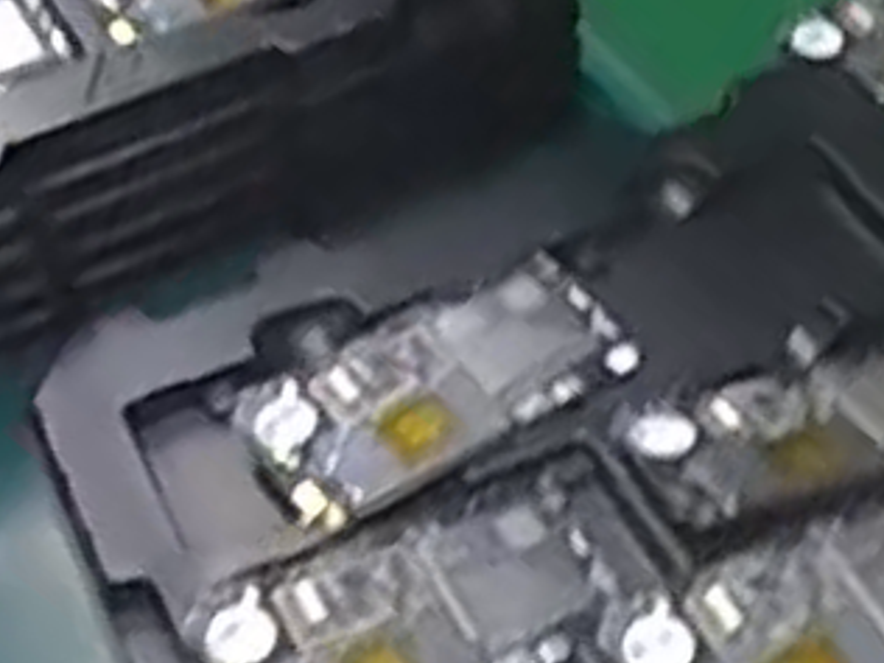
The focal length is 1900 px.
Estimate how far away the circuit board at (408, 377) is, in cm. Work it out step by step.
Edge pixels: (266, 480), (598, 302)
Actual size ~ 12.5 cm
Apparent size = sqrt((598 - 266)**2 + (480 - 302)**2) = 377 px
Depth = focal length * actual size / apparent size = 1900 * 12.5 / 377 = 63.0 cm
